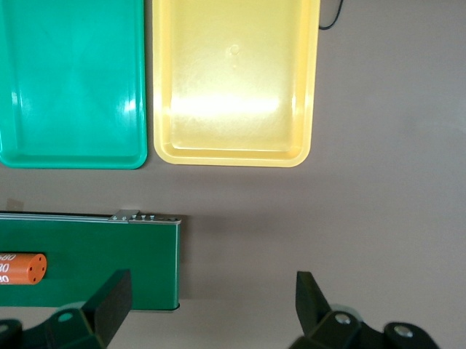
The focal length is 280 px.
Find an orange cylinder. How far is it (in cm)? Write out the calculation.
Pixel: (20, 268)
Opposite edges: (23, 254), (23, 283)
Apparent size = 283 - 254 = 29 px
True size ≈ 4.4 cm
Depth = focal length × true size / apparent size = 280 × 4.4 / 29 = 42.5 cm
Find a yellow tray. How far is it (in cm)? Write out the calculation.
Pixel: (235, 59)
Opposite edges: (153, 83), (314, 83)
Apparent size = 314 - 153 = 161 px
True size ≈ 26.6 cm
Depth = focal length × true size / apparent size = 280 × 26.6 / 161 = 46.3 cm
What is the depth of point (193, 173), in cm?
50.8
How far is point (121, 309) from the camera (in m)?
0.136
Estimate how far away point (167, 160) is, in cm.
47.9
